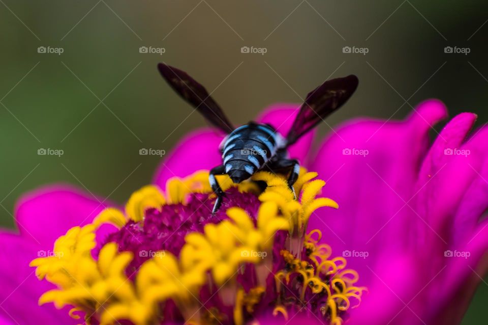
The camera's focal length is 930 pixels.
Is the pink petal at (373, 184)'s width under 20 mm?
[a] Yes [b] No
=> a
In this picture, how far from the camera is the pink petal at (373, 184)?
[a] 116 mm [b] 53 mm [c] 172 mm [d] 79 mm
=> d
